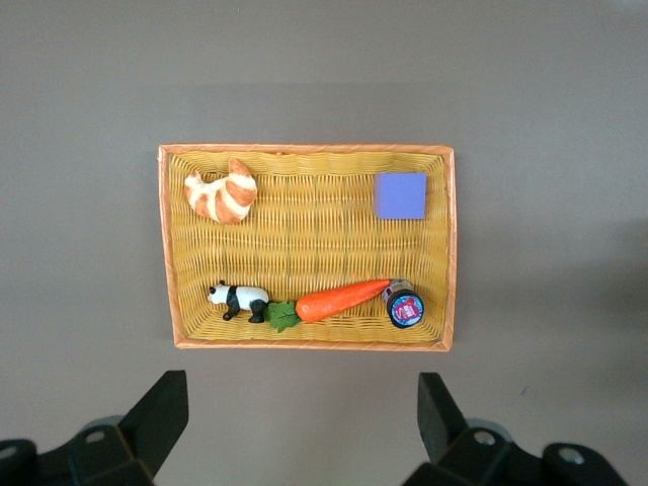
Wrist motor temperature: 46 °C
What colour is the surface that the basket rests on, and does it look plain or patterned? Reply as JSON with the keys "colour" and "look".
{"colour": "grey", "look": "plain"}
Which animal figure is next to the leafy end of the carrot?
A toy panda
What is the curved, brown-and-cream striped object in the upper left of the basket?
A croissant
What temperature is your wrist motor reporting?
My wrist motor is reporting 46 °C.
Can you measure the light orange-yellow woven basket @ (309, 152) to point (620, 184)?
0.467 m
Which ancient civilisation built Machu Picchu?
The Inca
